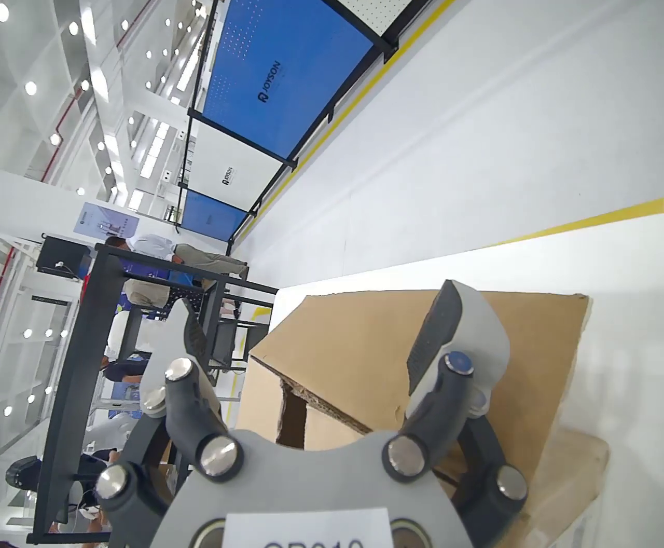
lens-to-spot at pixel (539, 25) distance: 0.887 metres.
the spot at pixel (443, 390) depth (from camera): 0.069 metres.
lens-to-spot at pixel (520, 48) distance: 0.948 metres.
the spot at pixel (539, 25) → the spot at pixel (495, 82) length: 0.272 metres.
the spot at pixel (98, 260) depth (from camera): 0.627 metres.
lens-to-spot at pixel (228, 23) distance: 1.610 metres.
estimated 3D distance, the spot at pixel (520, 48) to the spot at pixel (433, 202): 0.743 metres.
measured depth of the spot at pixel (495, 82): 1.018 metres.
